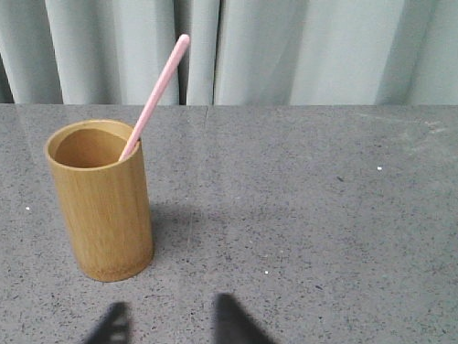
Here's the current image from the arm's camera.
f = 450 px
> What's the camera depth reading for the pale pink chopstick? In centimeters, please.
That's 31.2 centimetres.
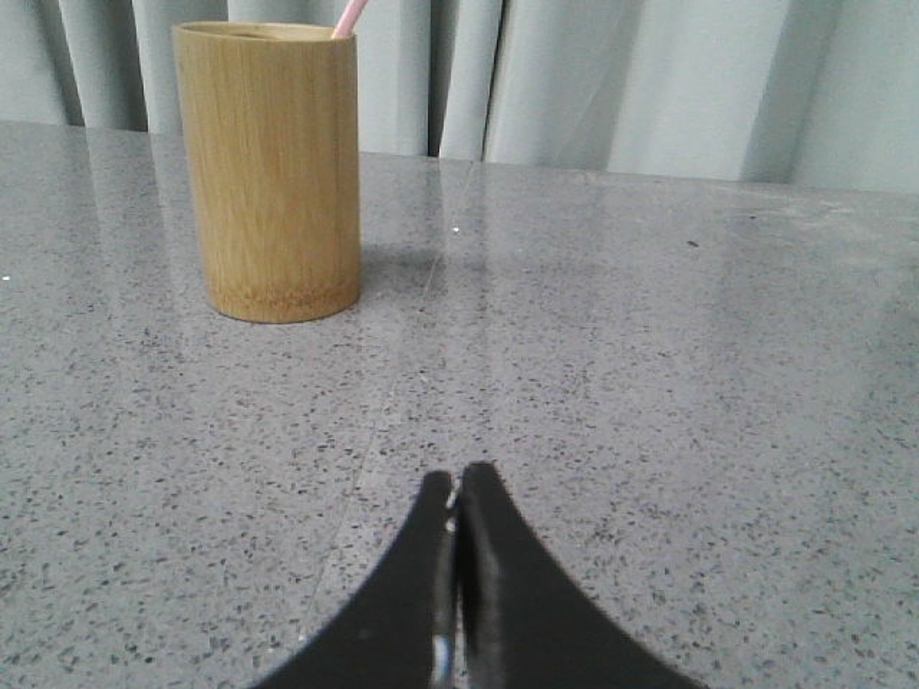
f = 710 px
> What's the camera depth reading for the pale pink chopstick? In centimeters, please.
That's 31.3 centimetres.
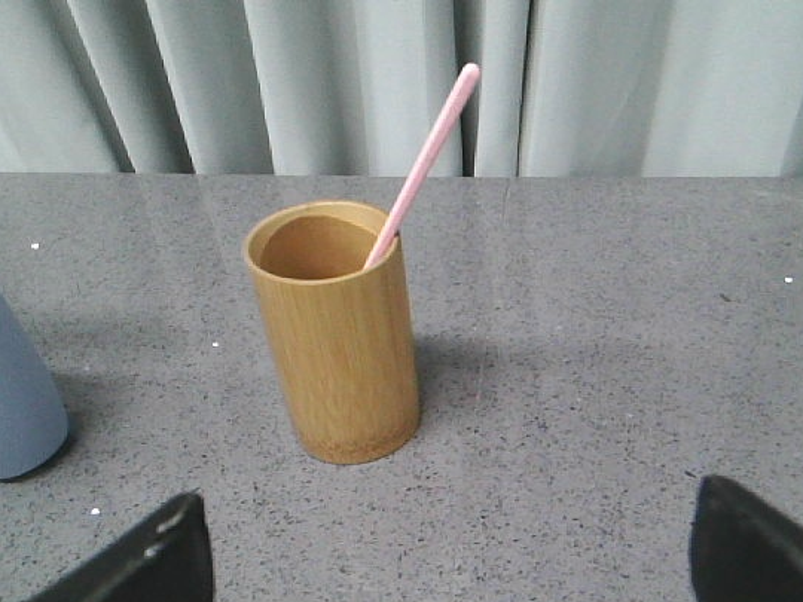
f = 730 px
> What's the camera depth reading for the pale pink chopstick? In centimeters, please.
That's 31.2 centimetres.
